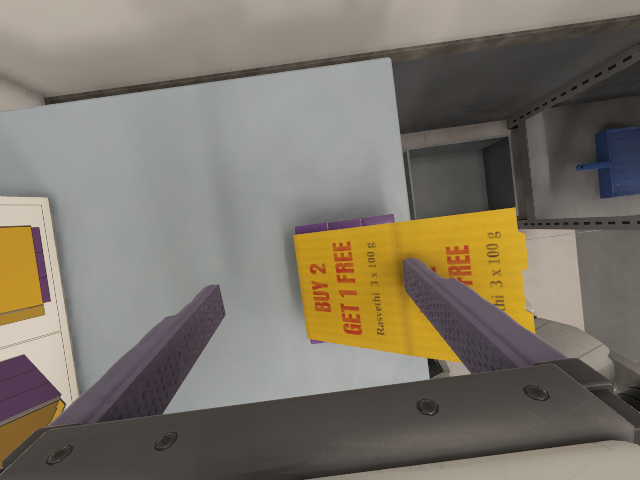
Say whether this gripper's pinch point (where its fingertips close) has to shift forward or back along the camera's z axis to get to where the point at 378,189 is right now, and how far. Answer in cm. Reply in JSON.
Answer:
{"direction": "forward", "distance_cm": 14.3}

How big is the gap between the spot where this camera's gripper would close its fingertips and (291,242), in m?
0.15

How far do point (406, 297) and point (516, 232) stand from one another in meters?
0.08

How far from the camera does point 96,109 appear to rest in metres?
0.34

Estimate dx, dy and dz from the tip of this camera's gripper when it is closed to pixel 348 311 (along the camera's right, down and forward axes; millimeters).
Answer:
(29, 27, 39)

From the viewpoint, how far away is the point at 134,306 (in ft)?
1.17

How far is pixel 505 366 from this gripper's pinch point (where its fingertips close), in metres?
0.13

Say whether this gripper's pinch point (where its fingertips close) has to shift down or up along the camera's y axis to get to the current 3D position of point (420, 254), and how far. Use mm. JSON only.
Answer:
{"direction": "up", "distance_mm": 23}

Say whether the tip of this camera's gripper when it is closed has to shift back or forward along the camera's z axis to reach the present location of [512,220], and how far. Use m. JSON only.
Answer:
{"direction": "back", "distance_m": 0.033}

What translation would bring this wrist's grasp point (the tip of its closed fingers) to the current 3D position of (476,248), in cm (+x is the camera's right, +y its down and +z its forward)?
(10.4, -2.8, -2.1)

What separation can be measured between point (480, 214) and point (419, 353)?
0.352 feet

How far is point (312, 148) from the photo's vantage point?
0.35m

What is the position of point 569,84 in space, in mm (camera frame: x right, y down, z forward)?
(763, -476, 886)

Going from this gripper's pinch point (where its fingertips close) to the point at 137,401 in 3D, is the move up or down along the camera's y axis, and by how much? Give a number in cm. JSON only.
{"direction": "down", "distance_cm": 2.6}

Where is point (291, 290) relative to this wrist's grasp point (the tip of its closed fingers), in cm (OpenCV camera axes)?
(-3.0, 2.8, 14.8)

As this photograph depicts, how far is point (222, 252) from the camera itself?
35.2 centimetres

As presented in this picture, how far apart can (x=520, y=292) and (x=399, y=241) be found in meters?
0.08

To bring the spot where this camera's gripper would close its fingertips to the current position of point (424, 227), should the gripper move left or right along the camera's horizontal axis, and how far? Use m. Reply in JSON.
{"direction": "right", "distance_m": 0.077}

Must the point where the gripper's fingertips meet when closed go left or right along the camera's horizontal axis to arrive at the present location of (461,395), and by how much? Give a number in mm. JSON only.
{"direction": "right", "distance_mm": 37}

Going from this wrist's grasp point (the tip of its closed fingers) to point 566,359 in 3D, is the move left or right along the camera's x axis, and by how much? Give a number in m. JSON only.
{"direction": "right", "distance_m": 0.077}
